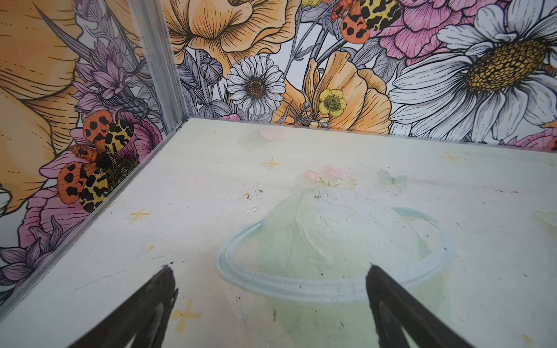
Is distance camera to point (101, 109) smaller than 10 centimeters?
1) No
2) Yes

1

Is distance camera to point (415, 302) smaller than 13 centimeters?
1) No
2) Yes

2

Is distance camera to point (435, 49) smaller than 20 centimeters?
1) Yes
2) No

2

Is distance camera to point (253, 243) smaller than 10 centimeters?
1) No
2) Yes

1

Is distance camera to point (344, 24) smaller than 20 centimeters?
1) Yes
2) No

2

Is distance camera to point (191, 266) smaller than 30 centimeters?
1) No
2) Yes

2

